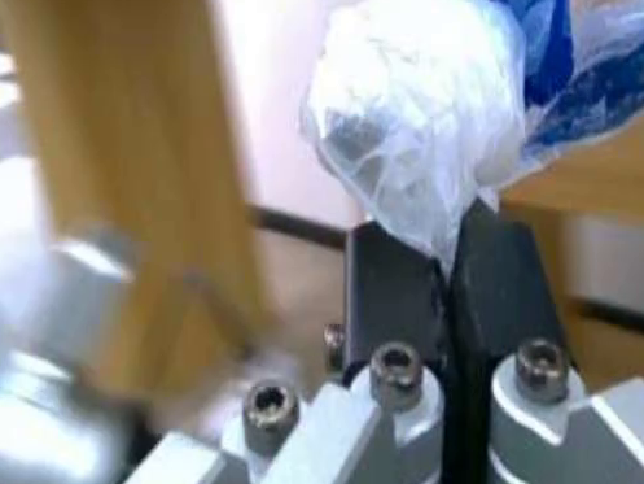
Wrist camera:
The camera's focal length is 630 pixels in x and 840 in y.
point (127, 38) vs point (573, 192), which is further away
point (127, 38)
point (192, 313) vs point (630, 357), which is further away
point (192, 313)
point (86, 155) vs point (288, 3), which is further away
point (288, 3)
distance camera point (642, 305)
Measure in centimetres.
94.9
